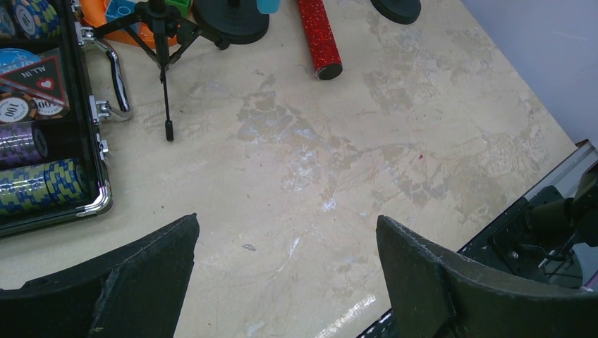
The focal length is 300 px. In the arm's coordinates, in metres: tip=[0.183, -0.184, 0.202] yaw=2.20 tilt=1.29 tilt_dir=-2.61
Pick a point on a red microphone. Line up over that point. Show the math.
Red microphone: pixel (314, 17)
Spot straight below the gripper: (239, 269)
Gap right in the picture ≈ 0.076 m
Gap up in the picture ≈ 0.356 m
Picture right, in the arm's axes = (cos(yaw), sin(yaw)) = (cos(2.20), sin(2.20)) = (-0.589, 0.808)
Picture up, in the arm's axes = (-sin(yaw), cos(yaw)) = (-0.808, -0.589)
Move = gap right × picture right + gap up × picture up = 0.076 × (-0.589, 0.808) + 0.356 × (-0.808, -0.589) = (-0.332, -0.148) m
Target = tip + move = (0.183, -0.184) + (-0.332, -0.148) = (-0.149, -0.332) m
Length of the move = √((-0.332)² + (-0.148)²) = 0.363 m
Lined up to begin with (within 0.02 m)? 0.363 ≥ 0.02, so no
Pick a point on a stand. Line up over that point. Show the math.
Stand: pixel (167, 15)
Spot straight below the gripper: (239, 269)
Gap right in the picture ≈ -0.101 m
Gap up in the picture ≈ 0.220 m
Picture right, in the arm's axes = (cos(yaw), sin(yaw)) = (cos(2.20), sin(2.20)) = (-0.589, 0.808)
Picture up, in the arm's axes = (-sin(yaw), cos(yaw)) = (-0.808, -0.589)
Move = gap right × picture right + gap up × picture up = -0.101 × (-0.589, 0.808) + 0.220 × (-0.808, -0.589) = (-0.118, -0.211) m
Target = tip + move = (0.183, -0.184) + (-0.118, -0.211) = (0.065, -0.395) m
Length of the move = √((-0.118)² + (-0.211)²) = 0.242 m
Lined up to begin with (within 0.02 m)? 0.242 ≥ 0.02, so no
